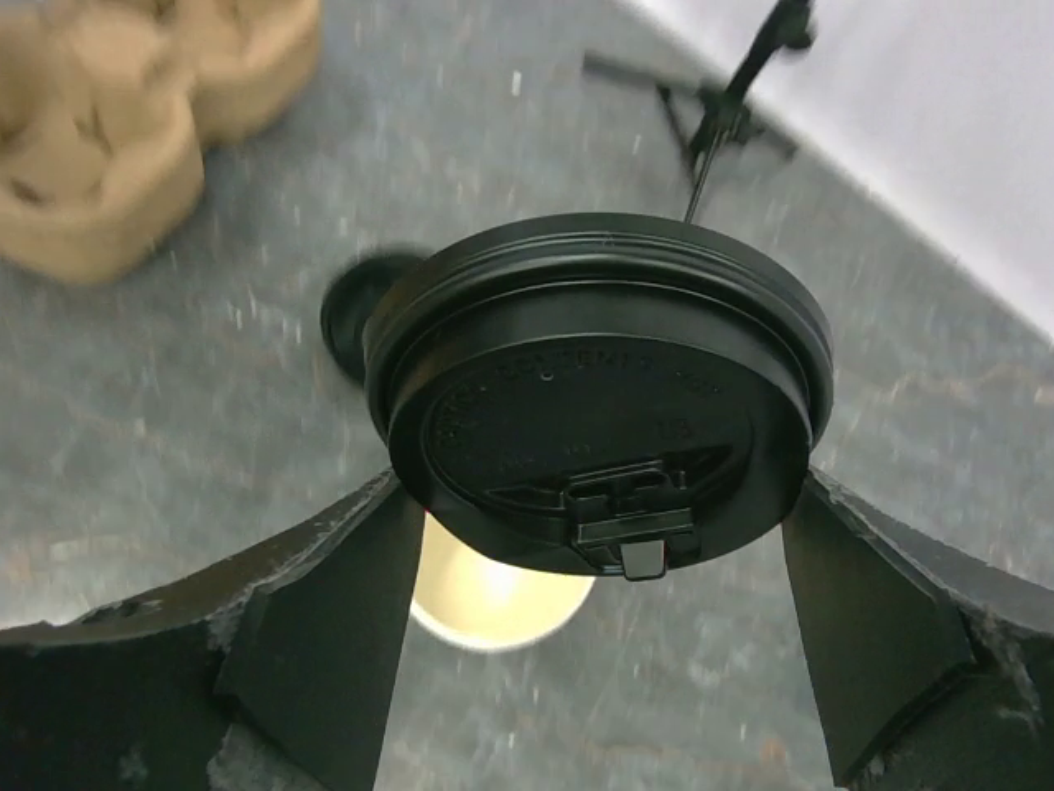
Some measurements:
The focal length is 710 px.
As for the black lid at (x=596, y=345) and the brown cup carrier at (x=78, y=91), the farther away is the brown cup carrier.
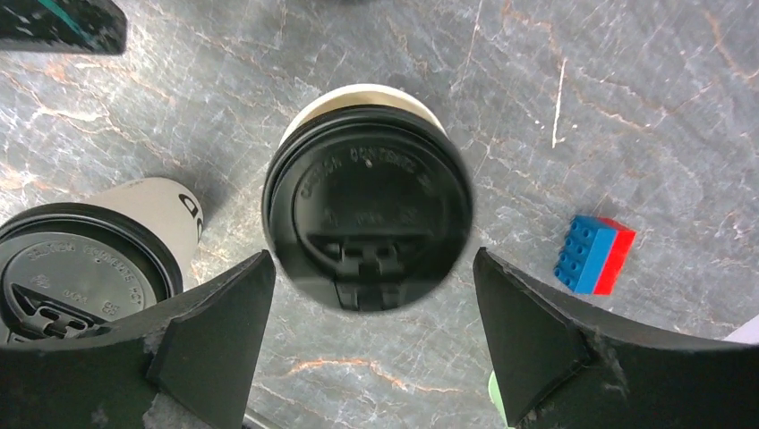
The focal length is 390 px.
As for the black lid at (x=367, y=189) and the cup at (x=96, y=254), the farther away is the cup.
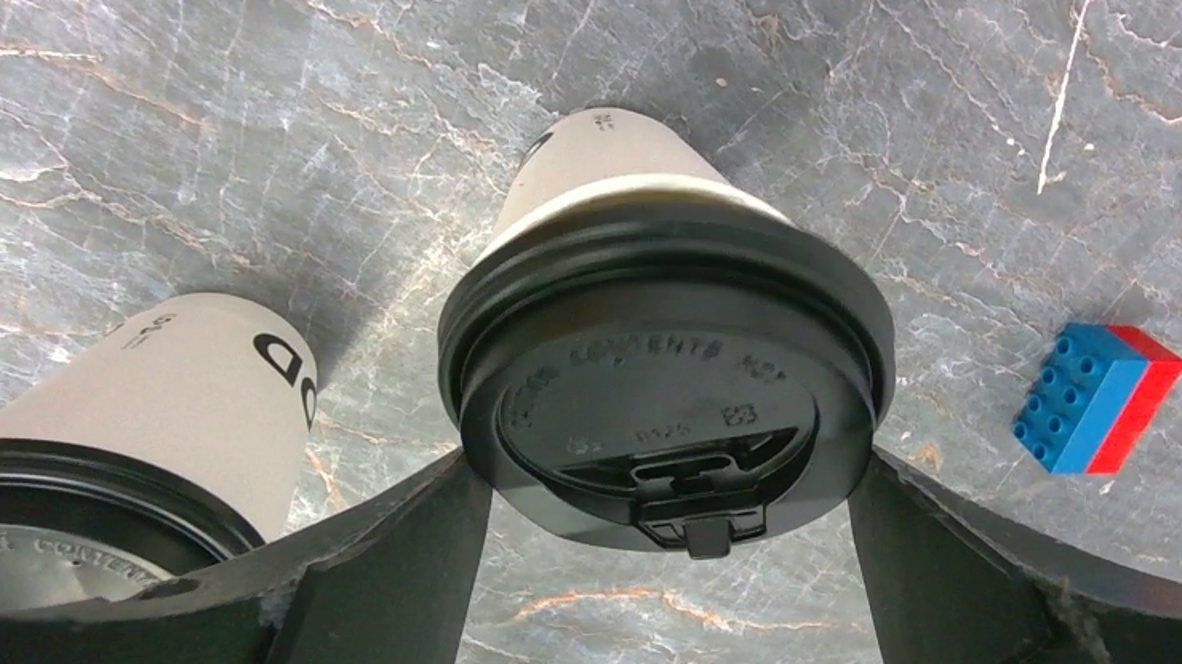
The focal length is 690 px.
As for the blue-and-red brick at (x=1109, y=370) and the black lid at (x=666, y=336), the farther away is the blue-and-red brick.
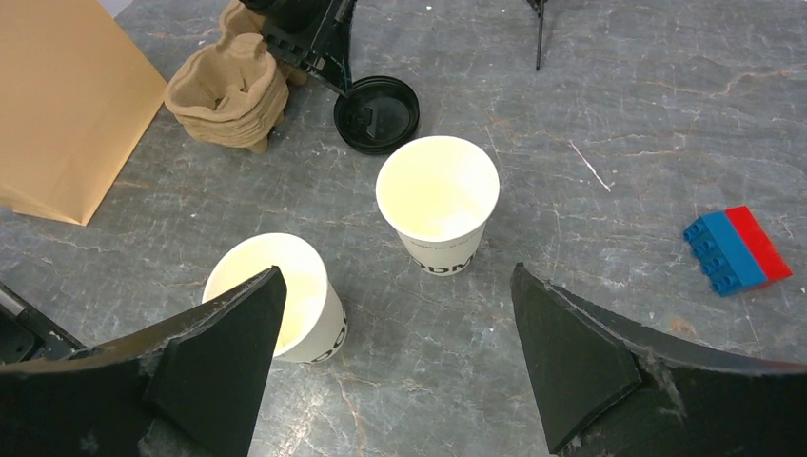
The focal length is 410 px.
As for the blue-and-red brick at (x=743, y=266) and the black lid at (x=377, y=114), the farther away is the black lid.
